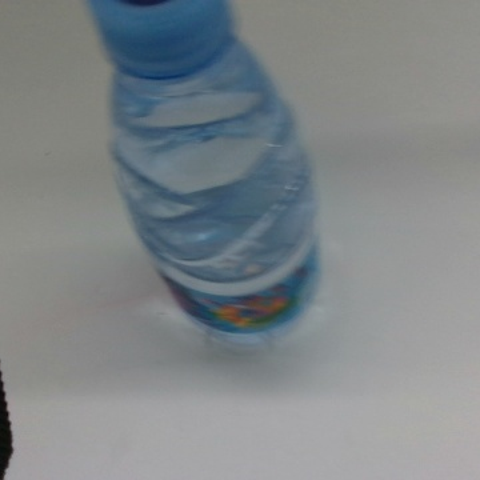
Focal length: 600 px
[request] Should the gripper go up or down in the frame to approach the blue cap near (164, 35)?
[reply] Up.
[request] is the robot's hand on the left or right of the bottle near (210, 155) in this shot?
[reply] Right.
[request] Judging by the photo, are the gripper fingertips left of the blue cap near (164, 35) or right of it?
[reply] Right.
